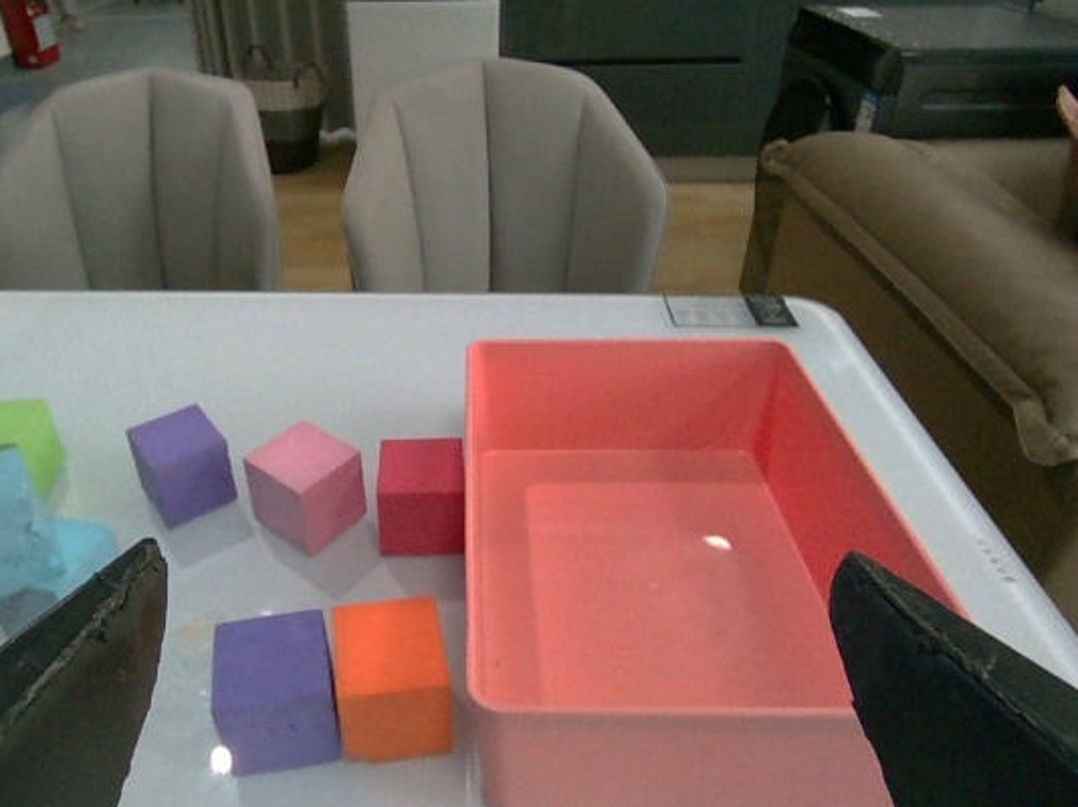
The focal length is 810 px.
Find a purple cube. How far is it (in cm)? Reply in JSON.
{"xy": [273, 668], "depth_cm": 42.8}
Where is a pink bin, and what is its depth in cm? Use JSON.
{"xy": [671, 495], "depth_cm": 62.8}
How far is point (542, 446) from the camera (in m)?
0.68
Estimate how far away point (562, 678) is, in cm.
48.6
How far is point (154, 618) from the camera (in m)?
0.10
